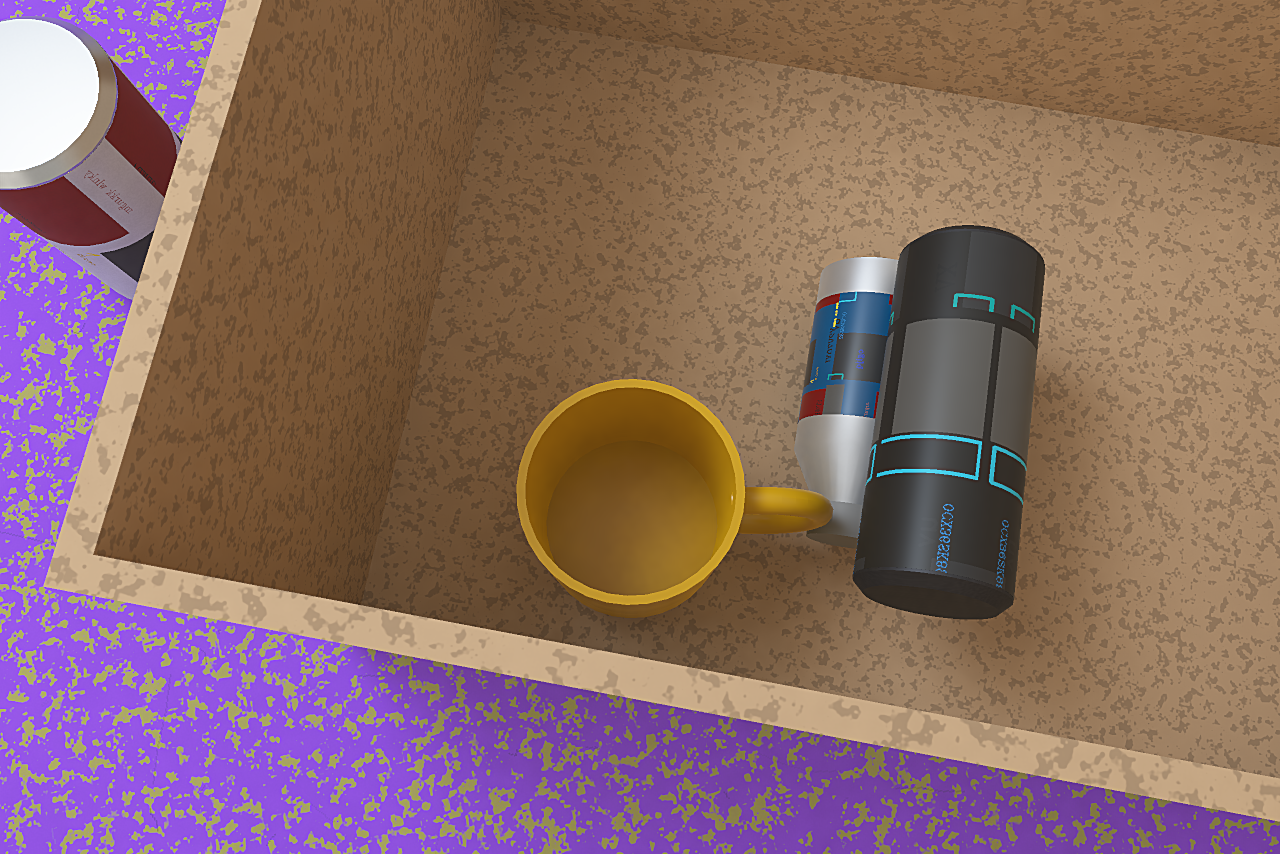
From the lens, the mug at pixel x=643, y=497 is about 43.9 centimeters away.
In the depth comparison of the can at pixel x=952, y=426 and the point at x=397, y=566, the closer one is the can at pixel x=952, y=426.
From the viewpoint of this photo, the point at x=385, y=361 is 40.5 centimeters away.
